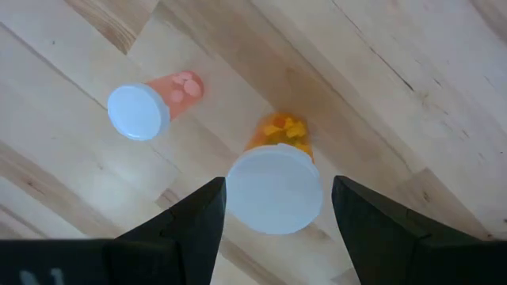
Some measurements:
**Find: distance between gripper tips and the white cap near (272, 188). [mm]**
6

